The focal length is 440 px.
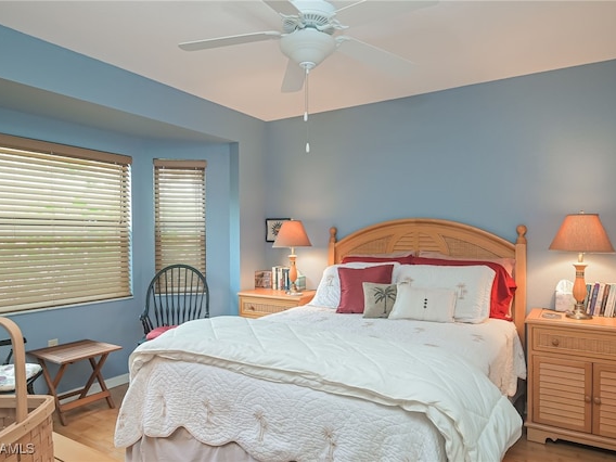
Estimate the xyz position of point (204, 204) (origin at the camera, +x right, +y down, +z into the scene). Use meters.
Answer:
(-1.05, -0.27, 4.48)

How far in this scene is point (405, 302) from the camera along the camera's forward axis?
306cm

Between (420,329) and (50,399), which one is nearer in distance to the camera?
(50,399)

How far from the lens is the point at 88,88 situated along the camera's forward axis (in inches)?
119

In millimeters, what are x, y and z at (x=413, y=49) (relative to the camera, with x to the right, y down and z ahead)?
(685, -1178, 2881)

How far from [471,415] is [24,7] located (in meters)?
2.94

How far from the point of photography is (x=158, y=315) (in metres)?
4.31

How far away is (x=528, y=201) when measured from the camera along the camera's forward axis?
134 inches

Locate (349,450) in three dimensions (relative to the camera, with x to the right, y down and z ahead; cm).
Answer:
(16, 82, 166)

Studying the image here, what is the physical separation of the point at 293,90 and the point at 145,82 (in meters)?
1.37

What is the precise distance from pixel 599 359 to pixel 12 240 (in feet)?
13.5

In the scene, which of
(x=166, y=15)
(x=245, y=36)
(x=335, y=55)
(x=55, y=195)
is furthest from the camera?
(x=55, y=195)

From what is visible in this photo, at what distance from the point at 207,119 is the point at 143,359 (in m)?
2.37

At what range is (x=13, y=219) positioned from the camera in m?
3.33

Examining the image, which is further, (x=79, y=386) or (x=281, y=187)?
(x=281, y=187)

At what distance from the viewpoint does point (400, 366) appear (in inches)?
72.5

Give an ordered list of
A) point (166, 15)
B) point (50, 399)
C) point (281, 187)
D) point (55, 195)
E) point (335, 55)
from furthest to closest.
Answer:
point (281, 187), point (55, 195), point (335, 55), point (166, 15), point (50, 399)

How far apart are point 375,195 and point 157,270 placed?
7.32ft

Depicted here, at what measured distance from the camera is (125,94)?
326 centimetres

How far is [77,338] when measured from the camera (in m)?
3.69

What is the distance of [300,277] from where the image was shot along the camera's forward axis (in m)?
4.38

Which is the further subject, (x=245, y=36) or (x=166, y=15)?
(x=166, y=15)

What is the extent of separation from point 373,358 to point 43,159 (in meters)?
3.07
